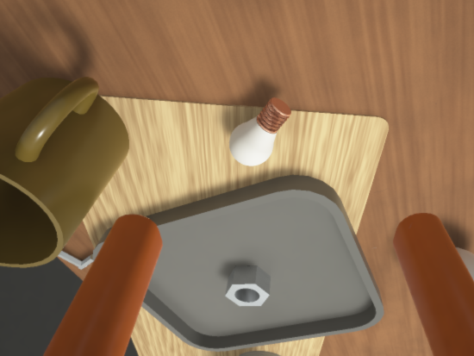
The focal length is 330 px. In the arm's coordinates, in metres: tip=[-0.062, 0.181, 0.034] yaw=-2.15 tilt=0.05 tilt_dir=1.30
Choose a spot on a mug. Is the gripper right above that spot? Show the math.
Mug: pixel (58, 165)
Going straight down, the gripper lands at: (285, 70)
Offset right in the image ≈ -0.121 m
Offset up in the image ≈ -0.028 m
Image right, in the arm's axes = (cos(yaw), sin(yaw)) = (cos(-2.15), sin(-2.15)) = (-0.547, -0.837)
Image up, in the arm's axes = (-sin(yaw), cos(yaw)) = (0.837, -0.547)
Move = offset right × image right + offset up × image up = -0.121 × (-0.547, -0.837) + (-0.028) × (0.837, -0.547) = (0.043, 0.117) m
Goal = tip + move = (-0.062, 0.181) + (0.043, 0.117) = (-0.019, 0.298) m
Length of the move = √(0.043² + 0.117²) = 0.125 m
Lined up (within 0.02 m)? 0.125 ≥ 0.02, so no
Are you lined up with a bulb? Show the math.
Bulb: pixel (258, 134)
Going straight down, the gripper lands at: (285, 70)
Offset right in the image ≈ -0.016 m
Offset up in the image ≈ -0.032 m
Image right, in the arm's axes = (cos(yaw), sin(yaw)) = (cos(-2.15), sin(-2.15)) = (-0.547, -0.837)
Image up, in the arm's axes = (-sin(yaw), cos(yaw)) = (0.837, -0.547)
Move = offset right × image right + offset up × image up = -0.016 × (-0.547, -0.837) + (-0.032) × (0.837, -0.547) = (-0.018, 0.031) m
Goal = tip + move = (-0.062, 0.181) + (-0.018, 0.031) = (-0.080, 0.212) m
Length of the move = √((-0.018)² + 0.031²) = 0.036 m
Lined up (within 0.02 m)? 0.036 ≥ 0.02, so no
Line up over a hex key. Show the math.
Hex key: pixel (76, 259)
Going straight down, the gripper lands at: (285, 70)
Offset right in the image ≈ -0.211 m
Offset up in the image ≈ -0.201 m
Image right, in the arm's axes = (cos(yaw), sin(yaw)) = (cos(-2.15), sin(-2.15)) = (-0.547, -0.837)
Image up, in the arm's axes = (-sin(yaw), cos(yaw)) = (0.837, -0.547)
Move = offset right × image right + offset up × image up = -0.211 × (-0.547, -0.837) + (-0.201) × (0.837, -0.547) = (-0.053, 0.287) m
Goal = tip + move = (-0.062, 0.181) + (-0.053, 0.287) = (-0.115, 0.468) m
Length of the move = √((-0.053)² + 0.287²) = 0.292 m
Already lined up (within 0.02 m)? 0.292 ≥ 0.02, so no
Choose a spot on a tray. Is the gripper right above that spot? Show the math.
Tray: pixel (271, 243)
Going straight down, the gripper lands at: (285, 70)
Offset right in the image ≈ -0.013 m
Offset up in the image ≈ -0.167 m
Image right, in the arm's axes = (cos(yaw), sin(yaw)) = (cos(-2.15), sin(-2.15)) = (-0.547, -0.837)
Image up, in the arm's axes = (-sin(yaw), cos(yaw)) = (0.837, -0.547)
Move = offset right × image right + offset up × image up = -0.013 × (-0.547, -0.837) + (-0.167) × (0.837, -0.547) = (-0.133, 0.102) m
Goal = tip + move = (-0.062, 0.181) + (-0.133, 0.102) = (-0.195, 0.283) m
Length of the move = √((-0.133)² + 0.102²) = 0.168 m
Lined up (within 0.02 m)? 0.168 ≥ 0.02, so no
